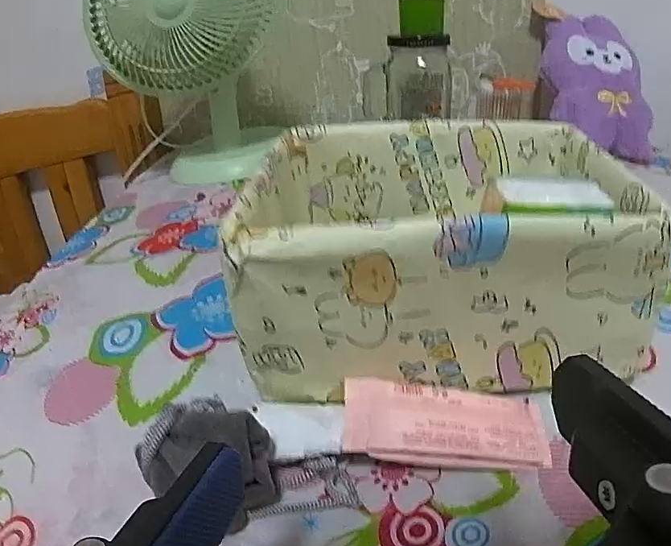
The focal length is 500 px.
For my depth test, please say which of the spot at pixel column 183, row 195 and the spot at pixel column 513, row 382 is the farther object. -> The spot at pixel column 183, row 195.
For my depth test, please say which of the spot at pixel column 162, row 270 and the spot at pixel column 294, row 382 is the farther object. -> The spot at pixel column 162, row 270.
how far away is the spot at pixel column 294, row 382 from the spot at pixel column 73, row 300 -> 24.5 cm.
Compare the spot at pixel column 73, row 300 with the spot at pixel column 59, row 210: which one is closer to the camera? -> The spot at pixel column 73, row 300.
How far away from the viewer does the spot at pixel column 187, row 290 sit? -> 35.5 cm.
